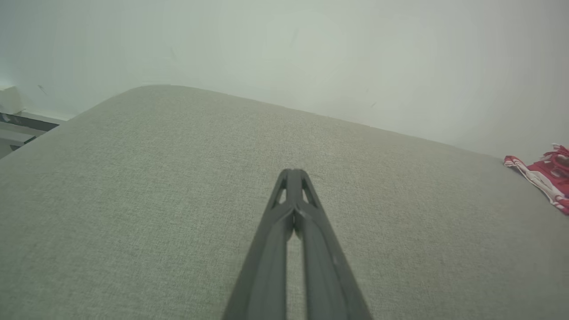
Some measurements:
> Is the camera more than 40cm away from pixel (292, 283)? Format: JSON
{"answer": false}
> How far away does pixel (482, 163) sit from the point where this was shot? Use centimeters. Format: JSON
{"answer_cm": 44.9}
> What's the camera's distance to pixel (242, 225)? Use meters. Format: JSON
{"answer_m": 0.209}
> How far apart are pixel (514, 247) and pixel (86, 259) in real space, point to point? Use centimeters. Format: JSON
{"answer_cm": 45.7}
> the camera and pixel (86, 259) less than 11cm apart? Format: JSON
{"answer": false}
